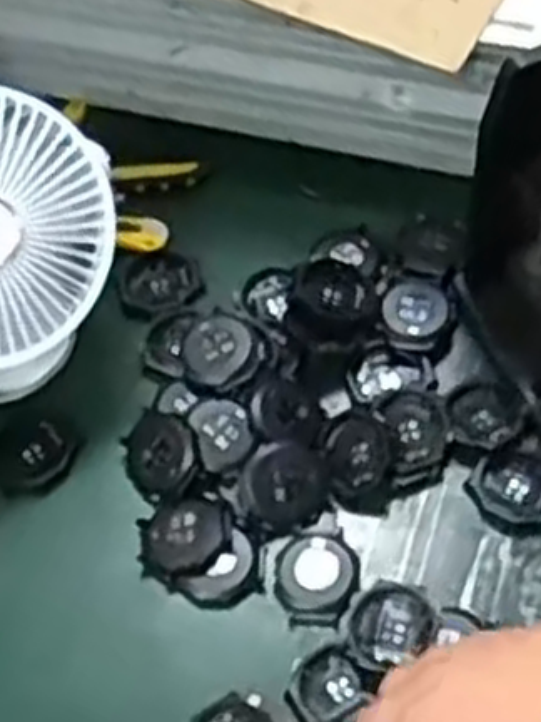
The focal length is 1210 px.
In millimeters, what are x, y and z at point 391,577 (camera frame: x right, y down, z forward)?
(67, 120, 671)

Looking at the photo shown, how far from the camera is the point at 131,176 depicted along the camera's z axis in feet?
2.73

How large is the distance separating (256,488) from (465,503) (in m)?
0.12

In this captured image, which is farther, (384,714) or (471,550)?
(471,550)

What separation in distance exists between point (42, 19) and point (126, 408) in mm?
262

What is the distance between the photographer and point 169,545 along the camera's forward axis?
674 mm

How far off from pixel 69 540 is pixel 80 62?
0.32 m

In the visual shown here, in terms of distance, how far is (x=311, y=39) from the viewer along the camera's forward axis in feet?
2.38

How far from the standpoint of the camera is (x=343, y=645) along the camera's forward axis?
0.65 m

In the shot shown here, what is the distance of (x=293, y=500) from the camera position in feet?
2.27

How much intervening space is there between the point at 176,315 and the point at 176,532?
0.516 ft

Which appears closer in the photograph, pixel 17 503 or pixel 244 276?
pixel 17 503

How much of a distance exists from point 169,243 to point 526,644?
38.6 centimetres

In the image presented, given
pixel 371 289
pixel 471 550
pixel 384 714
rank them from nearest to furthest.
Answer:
pixel 384 714, pixel 471 550, pixel 371 289

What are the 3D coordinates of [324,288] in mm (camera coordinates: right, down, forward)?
(33, -44, 744)

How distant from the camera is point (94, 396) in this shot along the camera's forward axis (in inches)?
29.26

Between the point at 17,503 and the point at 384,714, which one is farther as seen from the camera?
the point at 17,503

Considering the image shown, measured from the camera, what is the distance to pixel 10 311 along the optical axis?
667 mm

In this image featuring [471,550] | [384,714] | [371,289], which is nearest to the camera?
[384,714]

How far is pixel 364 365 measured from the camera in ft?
2.44

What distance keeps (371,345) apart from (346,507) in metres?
0.10

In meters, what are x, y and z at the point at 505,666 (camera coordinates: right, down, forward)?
(0.101, 0.131, 0.516)

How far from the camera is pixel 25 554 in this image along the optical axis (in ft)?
2.35
